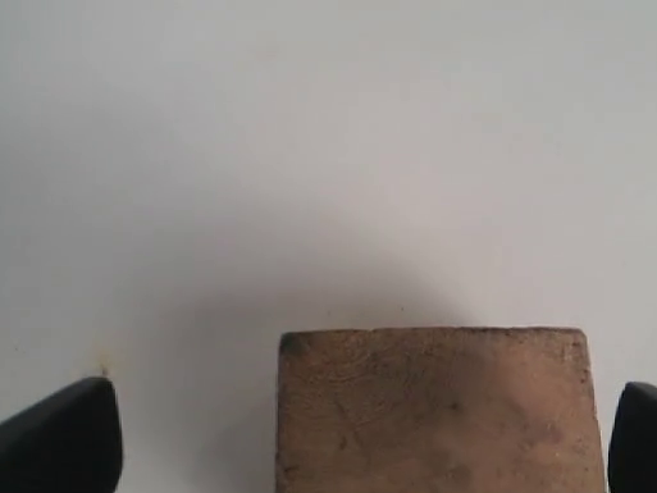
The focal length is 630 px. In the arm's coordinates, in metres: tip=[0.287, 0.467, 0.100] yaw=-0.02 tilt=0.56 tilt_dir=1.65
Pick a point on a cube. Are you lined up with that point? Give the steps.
Cube: at (442, 475)
Where the gripper would land: (368, 449)
Gap right in the image ≈ 0.017 m
Gap up in the image ≈ -0.006 m
Image right, in the arm's axes = (cos(yaw), sin(yaw)) = (cos(-0.02), sin(-0.02)) = (1.000, -0.020)
Image up, in the arm's axes = (-sin(yaw), cos(yaw)) = (0.020, 1.000)
Move = gap right · image right + gap up · image up = 0.017 · (1.000, -0.020) + (-0.006) · (0.020, 1.000) = (0.017, -0.006) m
New position = tip + move = (0.287, 0.467) + (0.017, -0.006) = (0.304, 0.461) m
Length of the move = √(0.017² + (-0.006)²) = 0.018 m
Lined up (within 0.02 m)? 0.018 < 0.02, so yes
